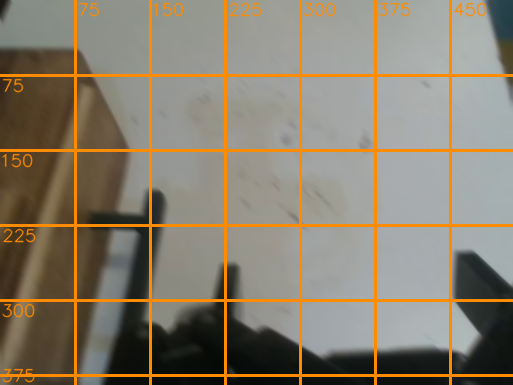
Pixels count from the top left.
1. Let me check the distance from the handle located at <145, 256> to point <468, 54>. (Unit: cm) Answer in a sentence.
The 3D distance between the handle located at <145, 256> and point <468, 54> comes to 41.4 cm.
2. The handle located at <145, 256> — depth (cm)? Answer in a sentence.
From the viewpoint of this photo, the handle located at <145, 256> is 36.5 cm away.
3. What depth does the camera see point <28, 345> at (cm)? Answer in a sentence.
In this image, the depth of point <28, 345> is roughly 30.0 cm.
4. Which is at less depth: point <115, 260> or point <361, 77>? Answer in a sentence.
Of point <115, 260> and point <361, 77>, nearest the camera position is point <115, 260>.
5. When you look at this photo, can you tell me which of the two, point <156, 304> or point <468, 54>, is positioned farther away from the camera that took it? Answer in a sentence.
As for point <156, 304> and point <468, 54>, the farther away is point <468, 54>.
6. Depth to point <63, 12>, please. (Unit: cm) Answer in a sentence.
The camera depth at point <63, 12> is 58.0 cm.
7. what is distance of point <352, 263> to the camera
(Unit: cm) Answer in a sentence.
Point <352, 263> appears at a camera distance of 42.9 cm.
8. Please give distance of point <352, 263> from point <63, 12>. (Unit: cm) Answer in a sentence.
The distance of point <352, 263> from point <63, 12> is about 44.4 cm.
